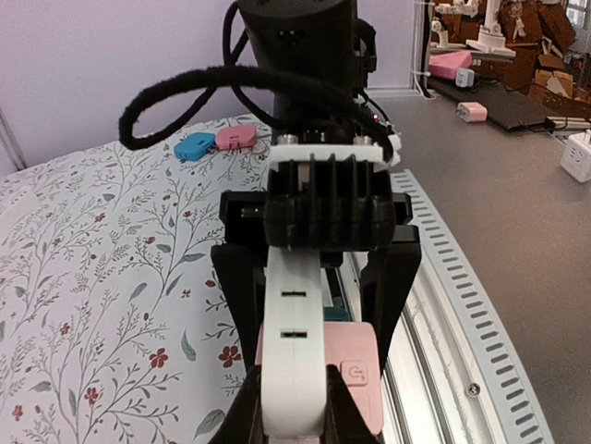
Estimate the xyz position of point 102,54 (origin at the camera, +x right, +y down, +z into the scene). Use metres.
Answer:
(-0.400, -0.342, 0.517)

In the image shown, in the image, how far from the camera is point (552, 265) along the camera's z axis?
0.254 metres

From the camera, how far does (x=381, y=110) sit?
0.508 meters

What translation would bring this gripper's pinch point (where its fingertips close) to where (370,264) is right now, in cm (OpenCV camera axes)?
(3.8, -3.0, 5.9)

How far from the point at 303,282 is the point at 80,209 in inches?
18.02

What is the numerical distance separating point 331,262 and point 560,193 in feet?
1.263

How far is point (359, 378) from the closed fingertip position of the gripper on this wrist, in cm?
4.9

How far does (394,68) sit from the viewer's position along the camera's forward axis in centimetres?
61.4

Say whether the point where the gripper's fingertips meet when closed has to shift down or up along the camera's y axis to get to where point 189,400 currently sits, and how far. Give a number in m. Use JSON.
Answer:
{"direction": "down", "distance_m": 0.086}

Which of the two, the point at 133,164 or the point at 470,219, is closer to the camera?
the point at 470,219

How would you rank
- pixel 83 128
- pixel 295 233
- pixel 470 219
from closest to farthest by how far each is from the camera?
pixel 295 233, pixel 470 219, pixel 83 128

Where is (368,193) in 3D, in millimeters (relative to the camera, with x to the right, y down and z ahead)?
(20, -6, 81)

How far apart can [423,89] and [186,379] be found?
0.684 m

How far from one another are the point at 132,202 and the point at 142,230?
2.91 inches

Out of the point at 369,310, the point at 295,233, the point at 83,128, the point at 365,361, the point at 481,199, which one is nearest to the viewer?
the point at 295,233

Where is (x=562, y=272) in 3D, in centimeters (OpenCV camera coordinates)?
(28.6, 5.8, 24.5)

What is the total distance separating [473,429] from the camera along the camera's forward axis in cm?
16.2

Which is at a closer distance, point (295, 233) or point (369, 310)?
point (295, 233)

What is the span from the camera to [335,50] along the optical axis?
0.135m

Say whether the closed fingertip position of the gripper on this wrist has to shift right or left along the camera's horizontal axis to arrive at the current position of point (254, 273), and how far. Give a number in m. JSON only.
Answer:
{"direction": "left", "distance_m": 0.019}

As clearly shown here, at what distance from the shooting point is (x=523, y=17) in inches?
96.88

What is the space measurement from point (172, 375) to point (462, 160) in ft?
1.458

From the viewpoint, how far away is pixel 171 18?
1.638ft

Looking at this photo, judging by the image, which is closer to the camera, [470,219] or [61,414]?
[61,414]

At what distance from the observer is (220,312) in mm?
265

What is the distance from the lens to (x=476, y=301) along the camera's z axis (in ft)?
0.793

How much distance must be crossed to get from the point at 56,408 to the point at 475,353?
1.176 feet
